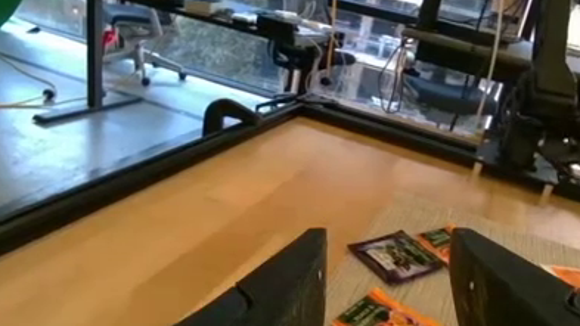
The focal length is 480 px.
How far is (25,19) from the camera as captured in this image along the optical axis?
387.2 centimetres

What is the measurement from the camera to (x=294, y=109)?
0.806 m

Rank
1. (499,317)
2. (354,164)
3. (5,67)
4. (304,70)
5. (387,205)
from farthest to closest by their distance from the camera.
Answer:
(5,67) → (304,70) → (354,164) → (387,205) → (499,317)

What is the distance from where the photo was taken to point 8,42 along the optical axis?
3905 mm

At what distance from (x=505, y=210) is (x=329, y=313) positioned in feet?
1.151

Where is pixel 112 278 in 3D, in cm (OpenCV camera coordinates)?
(-12.6, 8.3, 36.1)

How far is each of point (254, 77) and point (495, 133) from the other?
300.5 centimetres

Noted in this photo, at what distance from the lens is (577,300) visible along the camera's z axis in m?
0.065

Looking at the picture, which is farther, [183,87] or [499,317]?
[183,87]

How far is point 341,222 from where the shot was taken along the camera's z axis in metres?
0.497

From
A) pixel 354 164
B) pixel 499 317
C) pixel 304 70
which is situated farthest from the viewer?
pixel 304 70

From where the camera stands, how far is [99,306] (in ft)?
1.091

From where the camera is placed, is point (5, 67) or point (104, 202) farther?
point (5, 67)

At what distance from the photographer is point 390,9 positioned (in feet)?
10.522

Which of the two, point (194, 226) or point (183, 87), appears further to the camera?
point (183, 87)

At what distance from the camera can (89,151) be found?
2559mm

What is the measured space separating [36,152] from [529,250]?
2.443 metres

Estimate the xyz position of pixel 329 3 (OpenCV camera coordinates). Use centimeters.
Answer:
(28.3, -109.3, 327.6)

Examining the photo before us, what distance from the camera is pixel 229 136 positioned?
647 millimetres

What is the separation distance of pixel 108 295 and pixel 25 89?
10.650 ft

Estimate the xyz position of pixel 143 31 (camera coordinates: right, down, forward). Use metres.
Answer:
(-1.044, -0.955, 3.627)

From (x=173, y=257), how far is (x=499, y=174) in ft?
1.702

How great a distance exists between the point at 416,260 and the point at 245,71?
131.84 inches
